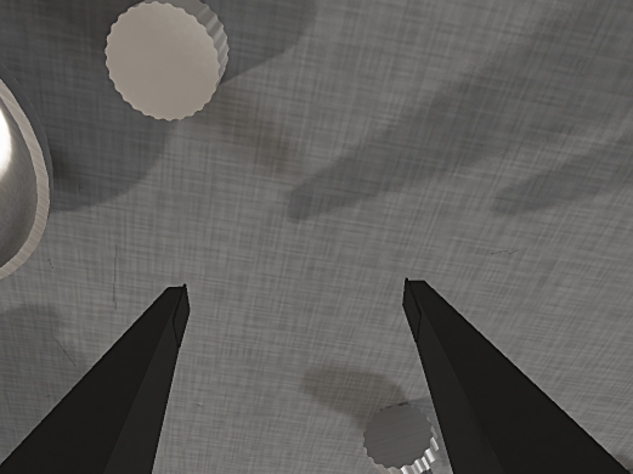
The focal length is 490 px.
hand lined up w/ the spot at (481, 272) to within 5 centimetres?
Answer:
No
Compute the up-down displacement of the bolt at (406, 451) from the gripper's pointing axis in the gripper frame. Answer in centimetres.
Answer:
down 8.0
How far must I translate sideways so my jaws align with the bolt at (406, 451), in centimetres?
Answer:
right 4.4
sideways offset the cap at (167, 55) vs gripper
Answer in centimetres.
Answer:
left 3.0
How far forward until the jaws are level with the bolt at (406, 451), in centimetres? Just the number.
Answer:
0.9
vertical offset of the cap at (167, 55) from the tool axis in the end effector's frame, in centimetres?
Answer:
up 6.4
